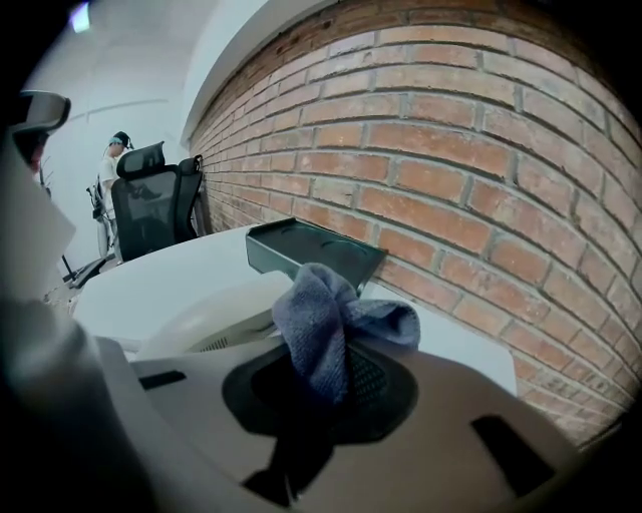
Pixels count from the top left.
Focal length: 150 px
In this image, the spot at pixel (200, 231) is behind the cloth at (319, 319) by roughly 1372 mm.
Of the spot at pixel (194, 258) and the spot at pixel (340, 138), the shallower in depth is the spot at pixel (340, 138).
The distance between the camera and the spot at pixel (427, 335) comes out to 208 mm.
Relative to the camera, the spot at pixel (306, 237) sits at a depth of 303 mm.
